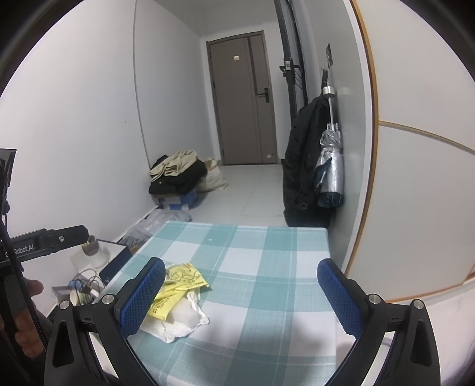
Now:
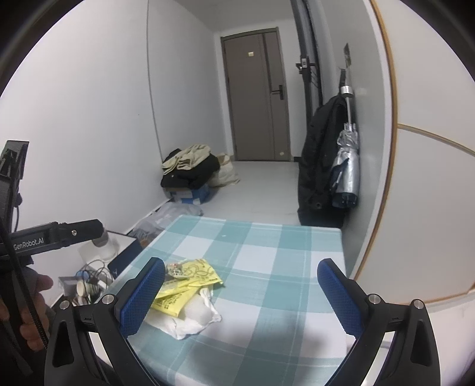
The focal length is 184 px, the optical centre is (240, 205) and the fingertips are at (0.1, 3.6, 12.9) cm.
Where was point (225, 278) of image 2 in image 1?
[212, 281]
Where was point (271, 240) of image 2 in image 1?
[256, 242]
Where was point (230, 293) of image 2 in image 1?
[217, 296]
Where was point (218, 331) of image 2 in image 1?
[206, 333]
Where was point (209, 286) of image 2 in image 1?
[195, 290]
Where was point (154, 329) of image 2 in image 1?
[144, 333]
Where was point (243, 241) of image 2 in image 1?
[229, 244]
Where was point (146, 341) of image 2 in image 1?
[136, 345]
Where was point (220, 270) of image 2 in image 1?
[207, 273]
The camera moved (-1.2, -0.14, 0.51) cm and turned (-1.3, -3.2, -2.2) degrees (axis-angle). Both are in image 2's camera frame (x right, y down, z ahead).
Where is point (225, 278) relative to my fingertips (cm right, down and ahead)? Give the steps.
Match in image 1: (212, 281)
Lens distortion: small
With the camera's turn undone = (212, 281) rotated by (1.3, 3.2, 2.2) degrees = (220, 275)
Parallax in x = 220 - 225 = -5 px, too small to triangulate
Estimated depth ≈ 30.9 cm
Right of the camera ≈ -2.7 cm
Down from the camera ≈ 12.9 cm
Offset = (right, down, depth) - fingertips = (-2.7, 12.9, 30.9) - (0.1, 3.6, 12.9) = (-2.8, 9.3, 18.0) cm
Would the fingertips close on that exact spot? no
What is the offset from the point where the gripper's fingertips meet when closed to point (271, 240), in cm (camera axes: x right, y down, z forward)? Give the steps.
Match in image 1: (256, 242)
Lens distortion: small
With the camera's turn undone = (256, 242) rotated by (1.3, 3.2, 2.2) degrees = (265, 239)
Parallax in x = 265 - 271 = -6 px, too small to triangulate
Estimated depth ≈ 38.1 cm
Right of the camera ≈ 6.6 cm
Down from the camera ≈ 7.5 cm
Offset = (right, down, depth) - fingertips = (6.6, 7.5, 38.1) - (0.1, 3.6, 12.9) = (6.5, 3.9, 25.2) cm
Would the fingertips close on that exact spot? no
